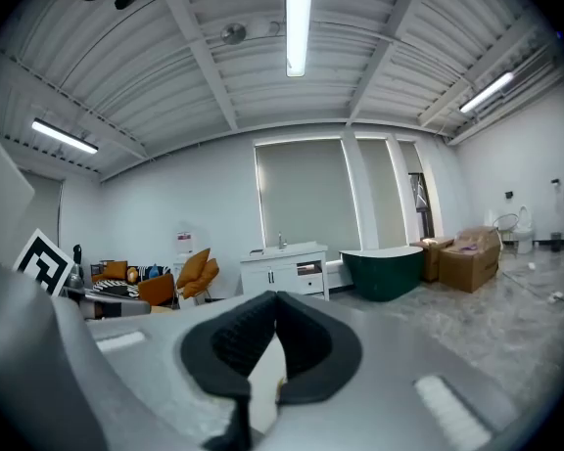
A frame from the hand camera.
What's the depth of the surface at (165, 246) in this frame? Answer in metres. Reply in plain English.

Roughly 2.11 metres.

What's the distance to the surface at (242, 116) from the camera position? Answer in metres. Reply in plain English.

Maybe 1.93 metres.

i need the depth for the surface at (224, 152)
Answer in metres. Reply in plain English.

The depth is 2.17 metres.

Can you tell how far the surface at (292, 225) is from the camera? Answer in metres. Reply in plain English.

2.20 metres from the camera.

Let me know the depth of the surface at (183, 202). Answer in metres. Reply in plain English.

Close to 2.13 metres.

